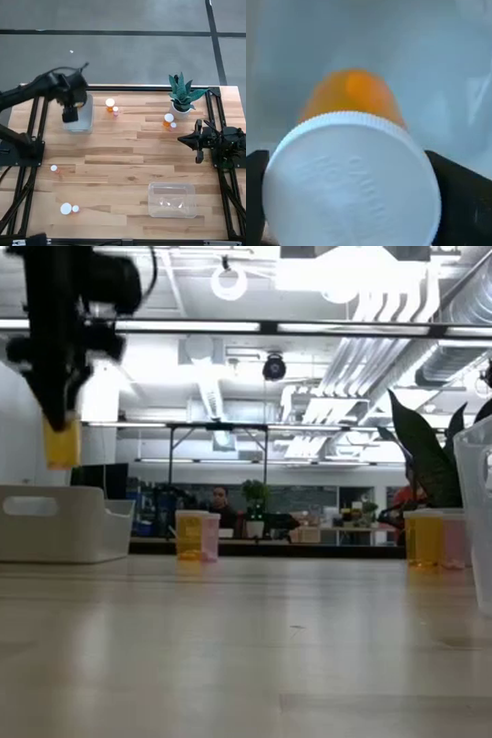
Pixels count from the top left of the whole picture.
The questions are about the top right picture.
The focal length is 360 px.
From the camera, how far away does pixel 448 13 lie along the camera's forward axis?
240 mm

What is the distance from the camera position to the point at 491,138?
262 millimetres

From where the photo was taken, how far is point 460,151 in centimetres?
26.7

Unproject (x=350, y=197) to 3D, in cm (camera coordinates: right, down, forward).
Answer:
(-0.5, 1.8, 9.0)

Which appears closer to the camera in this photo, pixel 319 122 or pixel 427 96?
pixel 319 122

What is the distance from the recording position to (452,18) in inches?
9.48

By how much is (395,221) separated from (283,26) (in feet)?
0.654

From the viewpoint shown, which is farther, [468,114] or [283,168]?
[468,114]

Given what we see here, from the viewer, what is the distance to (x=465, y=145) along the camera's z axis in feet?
0.872

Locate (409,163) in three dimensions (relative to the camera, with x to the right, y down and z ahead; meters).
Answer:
(0.009, 0.009, 0.088)

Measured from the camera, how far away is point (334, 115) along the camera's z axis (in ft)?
0.286

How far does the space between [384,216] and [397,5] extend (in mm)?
182

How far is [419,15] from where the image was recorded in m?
0.242

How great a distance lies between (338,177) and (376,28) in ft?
0.581

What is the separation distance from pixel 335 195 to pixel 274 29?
196mm

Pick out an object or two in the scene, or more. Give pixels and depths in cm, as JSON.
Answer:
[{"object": "white cap", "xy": [349, 197], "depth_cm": 9.0}]

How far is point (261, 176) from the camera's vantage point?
88 mm
